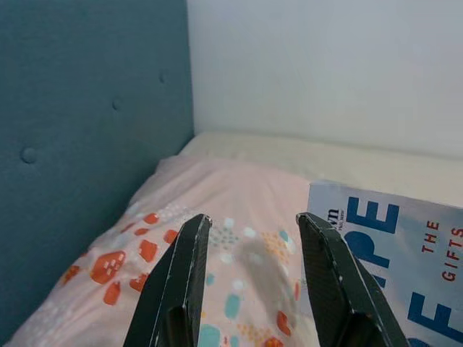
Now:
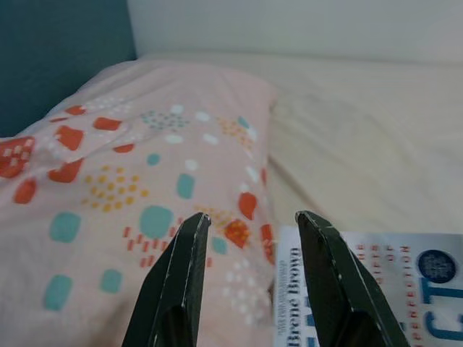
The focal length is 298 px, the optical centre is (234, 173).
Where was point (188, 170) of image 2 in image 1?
[234, 291]
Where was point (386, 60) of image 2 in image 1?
[424, 158]
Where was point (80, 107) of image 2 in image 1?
[155, 215]
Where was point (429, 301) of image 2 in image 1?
out of view
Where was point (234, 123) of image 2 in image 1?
[273, 236]
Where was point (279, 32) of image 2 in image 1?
[322, 126]
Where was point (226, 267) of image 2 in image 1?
out of view
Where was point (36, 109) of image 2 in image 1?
[115, 195]
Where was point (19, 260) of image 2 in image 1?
out of view
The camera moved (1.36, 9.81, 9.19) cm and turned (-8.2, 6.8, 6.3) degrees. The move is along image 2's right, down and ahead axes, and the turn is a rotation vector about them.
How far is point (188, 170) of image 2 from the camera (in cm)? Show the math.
In image 1: (234, 291)
Lens distortion: small
With the camera's turn undone = (234, 291) rotated by (8.2, -6.8, -6.3) degrees = (209, 246)
Shift in y = 246 - 170 = 76 px
Pixels from centre = 246 - 173 = 73 px
Depth = (focal length * move down - pixels from centre * move ahead) / shift = (298 * 9.81 - 73 * 9.19) / 76 = (2923.38 - 670.87) / 76 = 2252.51 / 76 = 29.6 cm
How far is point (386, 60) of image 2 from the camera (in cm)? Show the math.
In image 1: (424, 158)
Lens distortion: small
With the camera's turn undone = (424, 158) rotated by (8.2, -6.8, -6.3) degrees = (376, 99)
Shift in y = 99 - 60 = 39 px
Pixels from centre = 99 - 173 = -74 px
Depth = (focal length * move down - pixels from centre * move ahead) / shift = (298 * 9.81 - (-74) * 9.19) / 39 = (2923.38 - (-680.06)) / 39 = 3603.44 / 39 = 92.4 cm
